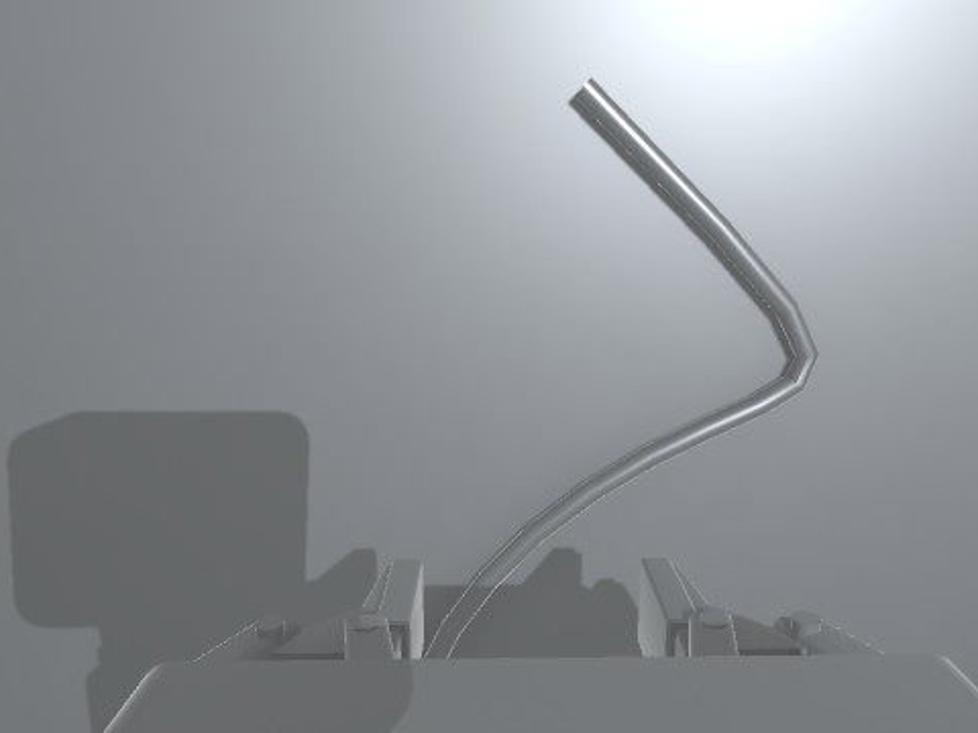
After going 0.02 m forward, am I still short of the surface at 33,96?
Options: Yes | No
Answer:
Yes
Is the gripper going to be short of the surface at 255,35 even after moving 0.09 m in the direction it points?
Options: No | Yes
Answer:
No
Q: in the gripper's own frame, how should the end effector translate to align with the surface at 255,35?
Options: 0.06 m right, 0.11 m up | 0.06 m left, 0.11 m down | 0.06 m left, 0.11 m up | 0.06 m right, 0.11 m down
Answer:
0.06 m left, 0.11 m up
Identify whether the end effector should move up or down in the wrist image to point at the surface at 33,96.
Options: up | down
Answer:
up
